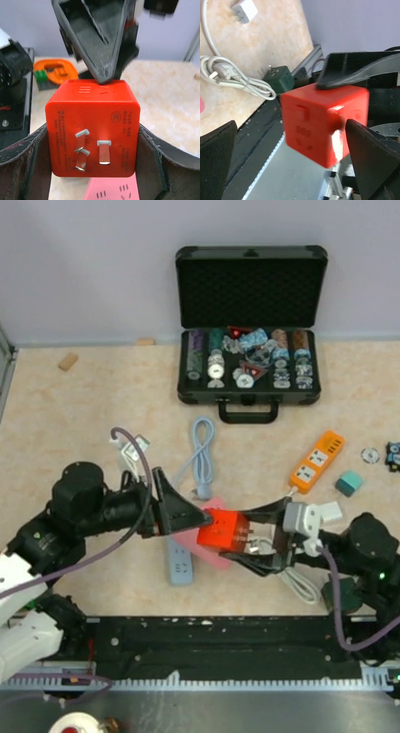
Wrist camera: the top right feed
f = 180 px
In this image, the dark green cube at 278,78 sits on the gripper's left.
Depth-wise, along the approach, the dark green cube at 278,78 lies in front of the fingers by 23.5 centimeters.
